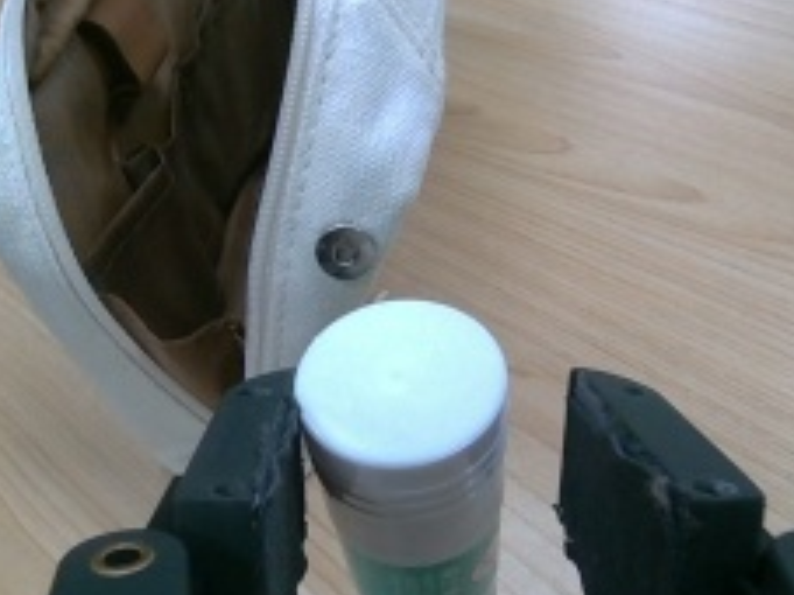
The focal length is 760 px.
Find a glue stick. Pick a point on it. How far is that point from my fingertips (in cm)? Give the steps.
Where the fingertips would meet: at (432, 428), depth ~ 11.2 cm
Glue stick: at (410, 491), depth ~ 8.6 cm
Ahead = object depth - fingertip depth = 8.6 - 11.2 = -2.6 cm
Right of the fingertips ~ -0.4 cm
Down from the fingertips ~ 0.6 cm
Total distance = sqrt(ahead**2 + right**2 + down**2) = sqrt((-2.6)**2 + (-0.4)**2 + 0.6**2) = 2.7 cm
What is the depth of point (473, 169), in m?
0.268
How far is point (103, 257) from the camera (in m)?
0.153
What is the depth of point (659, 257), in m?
0.231
